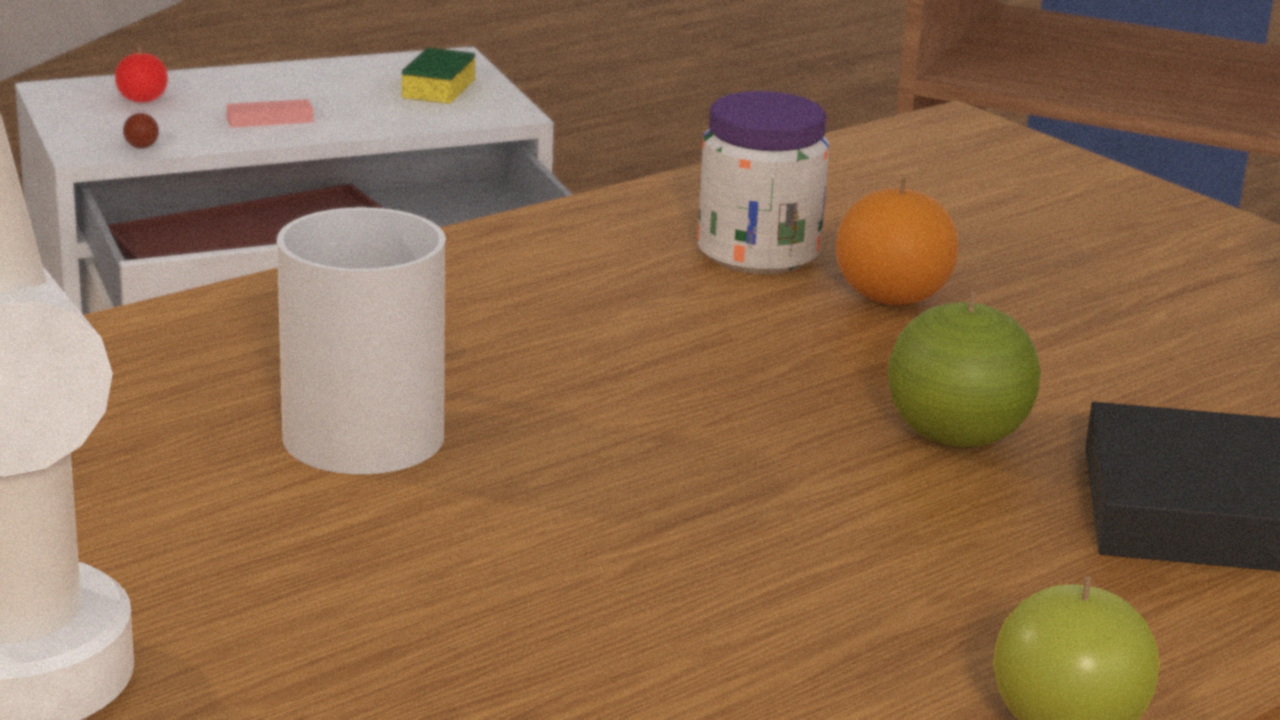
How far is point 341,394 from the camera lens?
113.3 centimetres

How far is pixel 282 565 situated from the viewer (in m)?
1.068

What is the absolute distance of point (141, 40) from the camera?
446.2 cm

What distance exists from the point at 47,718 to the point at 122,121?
1818 millimetres

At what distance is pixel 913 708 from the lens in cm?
98.3

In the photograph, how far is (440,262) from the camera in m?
1.136

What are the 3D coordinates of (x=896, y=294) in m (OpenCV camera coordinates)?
(0.149, -0.038, 1.345)

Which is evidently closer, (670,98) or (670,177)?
(670,177)

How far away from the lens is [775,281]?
1.395 metres

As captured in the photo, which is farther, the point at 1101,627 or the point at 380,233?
the point at 380,233

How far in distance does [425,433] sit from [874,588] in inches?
9.64

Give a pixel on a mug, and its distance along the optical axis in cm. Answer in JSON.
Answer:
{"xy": [362, 339], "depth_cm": 112.1}

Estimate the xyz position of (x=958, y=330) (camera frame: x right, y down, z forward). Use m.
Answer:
(0.162, -0.015, 1.172)

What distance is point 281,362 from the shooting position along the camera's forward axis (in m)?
1.157

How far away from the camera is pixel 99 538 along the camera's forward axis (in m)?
1.084

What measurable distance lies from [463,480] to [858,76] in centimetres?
338.7

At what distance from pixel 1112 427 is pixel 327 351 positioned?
0.396 metres

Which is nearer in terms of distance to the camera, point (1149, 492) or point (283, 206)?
point (1149, 492)
